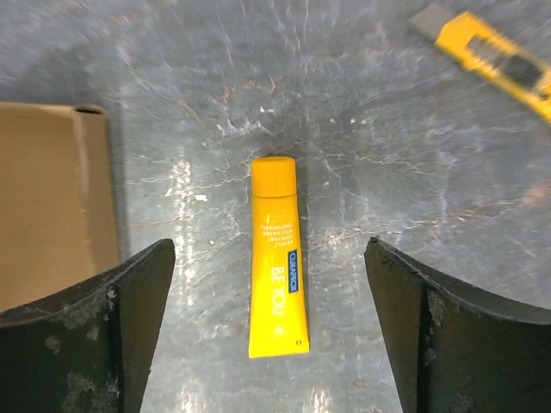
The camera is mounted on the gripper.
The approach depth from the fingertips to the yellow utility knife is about 120 mm.
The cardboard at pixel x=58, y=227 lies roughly 189 mm from the fingertips.
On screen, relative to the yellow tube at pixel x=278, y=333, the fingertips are higher.
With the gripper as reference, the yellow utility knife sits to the right.
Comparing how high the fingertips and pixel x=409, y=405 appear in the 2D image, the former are higher.
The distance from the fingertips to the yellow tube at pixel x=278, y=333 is 119 mm.
